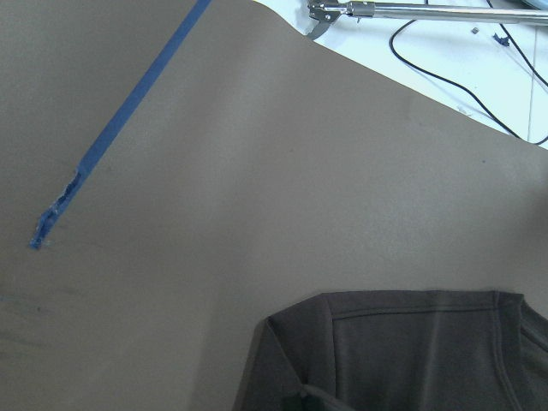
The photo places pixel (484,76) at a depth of 21.9 inches.
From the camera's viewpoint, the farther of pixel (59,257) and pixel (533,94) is pixel (533,94).
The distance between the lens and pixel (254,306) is 10.0 inches.
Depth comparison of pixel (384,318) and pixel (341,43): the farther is pixel (341,43).
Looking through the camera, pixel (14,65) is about 11.0 inches away.
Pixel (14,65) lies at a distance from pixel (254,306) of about 9.4 inches.
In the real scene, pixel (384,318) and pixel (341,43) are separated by 14.8 inches, point to point.
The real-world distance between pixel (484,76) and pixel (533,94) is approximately 3.1 inches.
